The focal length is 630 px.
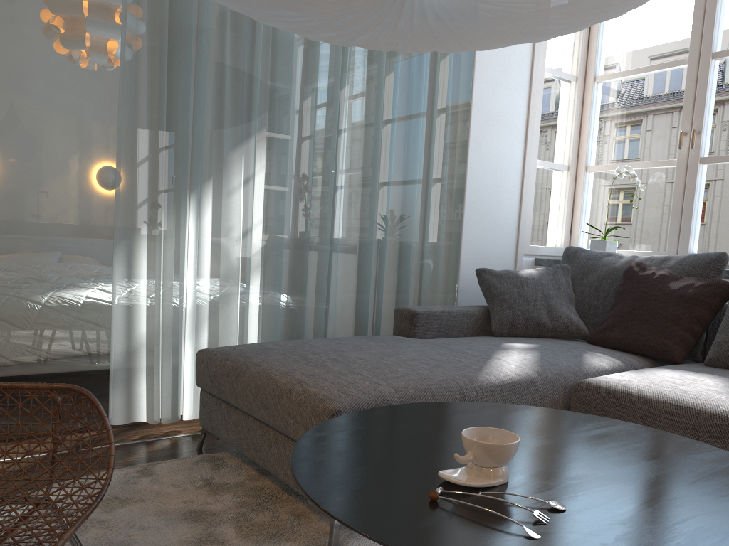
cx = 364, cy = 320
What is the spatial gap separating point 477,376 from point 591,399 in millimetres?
422

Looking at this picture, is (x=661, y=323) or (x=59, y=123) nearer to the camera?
(x=59, y=123)

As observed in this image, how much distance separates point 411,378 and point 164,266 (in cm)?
115

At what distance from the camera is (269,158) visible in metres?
2.68

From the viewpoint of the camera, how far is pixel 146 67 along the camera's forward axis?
2.34 meters

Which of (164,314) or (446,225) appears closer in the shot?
(164,314)

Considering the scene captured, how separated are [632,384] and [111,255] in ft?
6.27

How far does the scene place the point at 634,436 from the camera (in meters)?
1.28

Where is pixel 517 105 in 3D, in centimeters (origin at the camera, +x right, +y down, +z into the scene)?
(86, -121, 353)

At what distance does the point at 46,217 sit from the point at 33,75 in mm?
474

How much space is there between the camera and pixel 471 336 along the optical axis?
9.92ft

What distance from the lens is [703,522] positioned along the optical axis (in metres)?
0.87

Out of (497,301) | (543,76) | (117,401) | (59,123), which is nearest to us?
(59,123)

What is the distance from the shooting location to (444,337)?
9.59 feet

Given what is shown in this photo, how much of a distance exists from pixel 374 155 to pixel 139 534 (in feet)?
6.54

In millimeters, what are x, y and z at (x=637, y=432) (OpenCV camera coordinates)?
(568, 234, 1309)

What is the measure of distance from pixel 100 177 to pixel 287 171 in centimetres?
78

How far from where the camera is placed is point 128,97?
232 centimetres

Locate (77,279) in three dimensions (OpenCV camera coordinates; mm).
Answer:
(-1048, -151, 2297)

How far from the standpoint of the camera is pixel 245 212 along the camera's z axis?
2.65 m

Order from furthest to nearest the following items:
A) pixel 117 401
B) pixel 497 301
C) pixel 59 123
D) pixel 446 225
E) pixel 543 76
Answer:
pixel 543 76, pixel 446 225, pixel 497 301, pixel 117 401, pixel 59 123

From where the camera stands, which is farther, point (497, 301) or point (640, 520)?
point (497, 301)

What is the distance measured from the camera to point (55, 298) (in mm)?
2262
